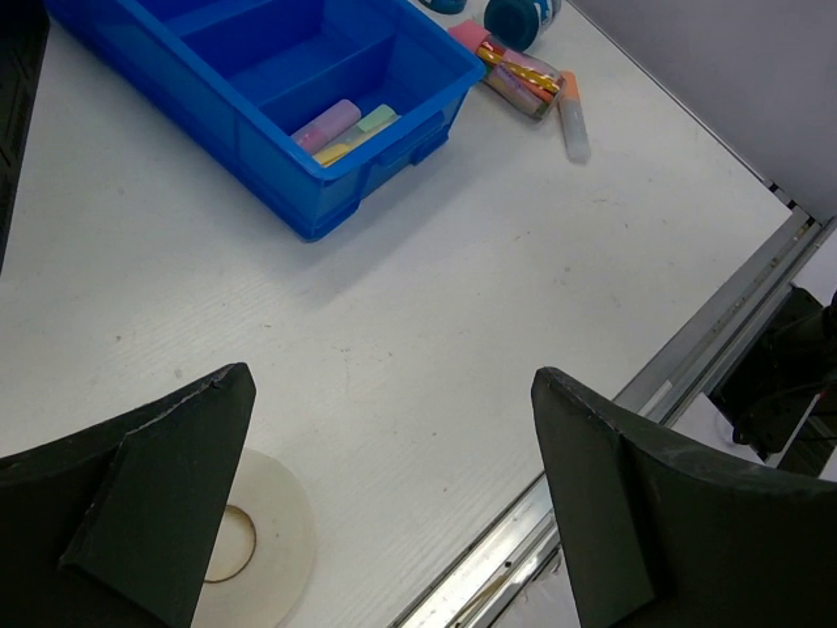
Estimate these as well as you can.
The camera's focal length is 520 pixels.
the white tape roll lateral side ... Left.
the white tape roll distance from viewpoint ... 296mm.
